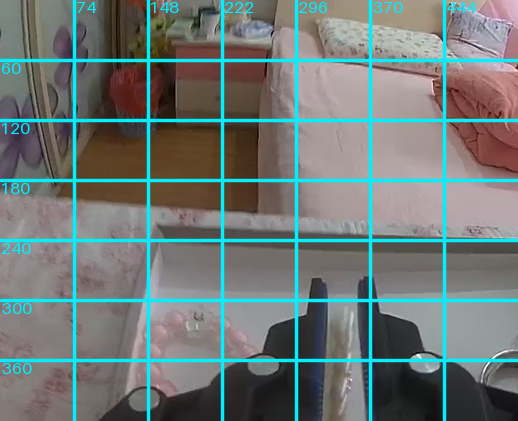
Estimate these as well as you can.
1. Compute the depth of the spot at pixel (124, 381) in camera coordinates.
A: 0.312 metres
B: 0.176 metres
B: 0.176 metres
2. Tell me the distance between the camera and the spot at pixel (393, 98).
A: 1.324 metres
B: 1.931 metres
A: 1.324 metres
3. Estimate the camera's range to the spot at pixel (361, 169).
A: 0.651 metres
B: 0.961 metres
B: 0.961 metres
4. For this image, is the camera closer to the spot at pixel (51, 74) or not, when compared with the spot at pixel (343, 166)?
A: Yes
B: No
B: No
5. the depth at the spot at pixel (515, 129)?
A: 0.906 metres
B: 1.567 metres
A: 0.906 metres
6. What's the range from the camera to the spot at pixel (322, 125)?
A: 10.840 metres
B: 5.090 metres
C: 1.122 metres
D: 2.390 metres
C: 1.122 metres
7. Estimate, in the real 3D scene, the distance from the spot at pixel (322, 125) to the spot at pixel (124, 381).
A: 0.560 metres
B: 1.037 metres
B: 1.037 metres
